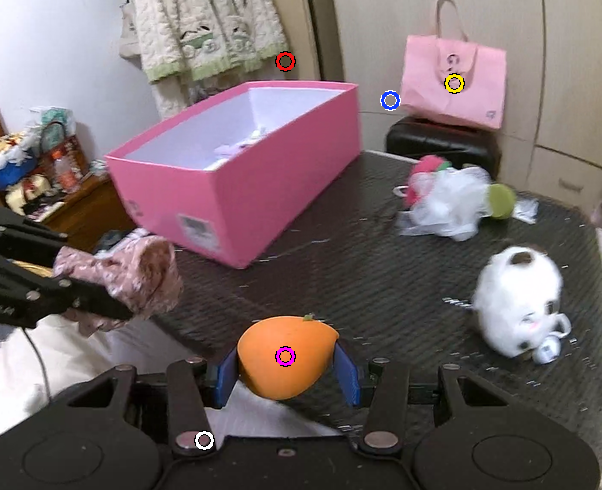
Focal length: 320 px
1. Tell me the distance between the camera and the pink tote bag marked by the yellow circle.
0.767 metres
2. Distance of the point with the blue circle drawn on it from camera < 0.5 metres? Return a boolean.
False
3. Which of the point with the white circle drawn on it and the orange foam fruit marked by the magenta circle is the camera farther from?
The orange foam fruit marked by the magenta circle
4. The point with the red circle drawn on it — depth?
1.211 metres
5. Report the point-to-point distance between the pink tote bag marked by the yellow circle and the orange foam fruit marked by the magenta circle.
0.947 metres
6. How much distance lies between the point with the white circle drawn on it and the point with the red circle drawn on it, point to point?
1.428 metres
